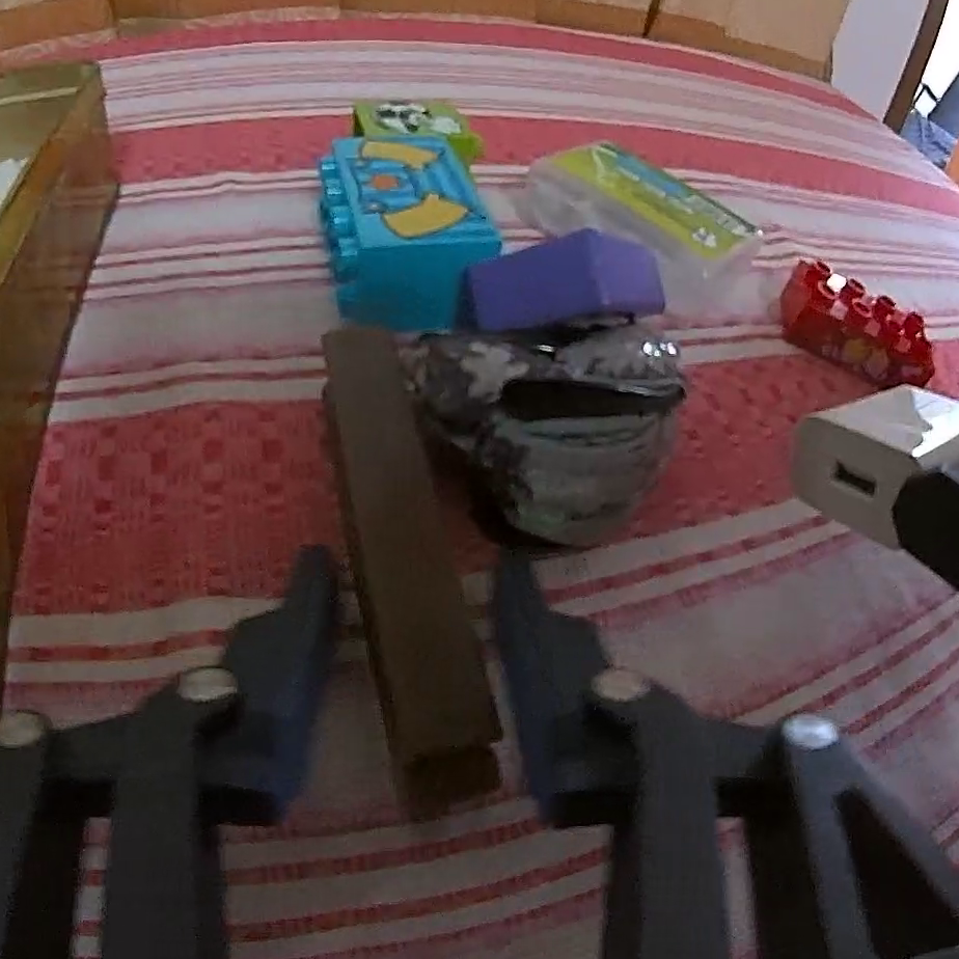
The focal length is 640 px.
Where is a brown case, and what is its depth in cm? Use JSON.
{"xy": [422, 640], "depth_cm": 10.0}
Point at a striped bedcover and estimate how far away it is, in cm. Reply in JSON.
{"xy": [186, 476], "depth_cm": 14.2}
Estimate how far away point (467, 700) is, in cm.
9.4
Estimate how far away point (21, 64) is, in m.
0.320
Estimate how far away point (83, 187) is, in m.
0.173
